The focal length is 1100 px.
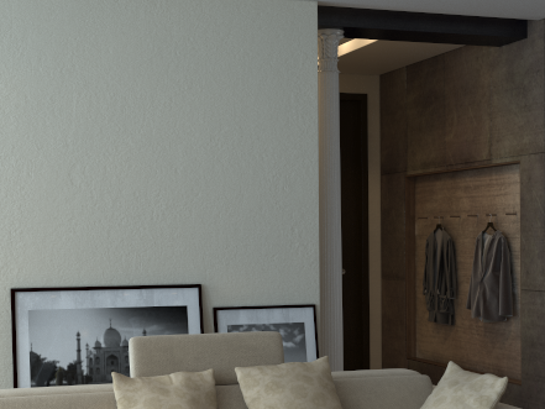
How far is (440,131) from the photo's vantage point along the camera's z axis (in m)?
9.46

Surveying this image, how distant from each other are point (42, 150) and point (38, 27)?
741mm

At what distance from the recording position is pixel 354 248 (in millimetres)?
10610

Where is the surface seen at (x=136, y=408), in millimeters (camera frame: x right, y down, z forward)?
(-632, 950, 5072)

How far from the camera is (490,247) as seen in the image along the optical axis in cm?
863

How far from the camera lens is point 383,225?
10.5m

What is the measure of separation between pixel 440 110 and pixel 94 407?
517 cm

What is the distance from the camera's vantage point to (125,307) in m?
6.79

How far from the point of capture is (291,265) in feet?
23.6

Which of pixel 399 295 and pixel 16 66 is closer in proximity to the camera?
pixel 16 66

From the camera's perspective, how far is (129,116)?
6.88 m

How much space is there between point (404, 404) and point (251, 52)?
2.66 meters

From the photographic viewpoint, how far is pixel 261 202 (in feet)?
23.4

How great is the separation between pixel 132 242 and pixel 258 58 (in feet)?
4.78

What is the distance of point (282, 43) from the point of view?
23.7 ft

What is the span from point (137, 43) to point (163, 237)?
1.22 m

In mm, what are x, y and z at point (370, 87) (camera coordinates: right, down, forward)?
(943, -1129, 10618)

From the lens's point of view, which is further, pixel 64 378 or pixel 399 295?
pixel 399 295

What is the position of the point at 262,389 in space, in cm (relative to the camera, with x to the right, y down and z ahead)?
(-5, 91, 531)

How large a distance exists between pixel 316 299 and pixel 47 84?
2.21m
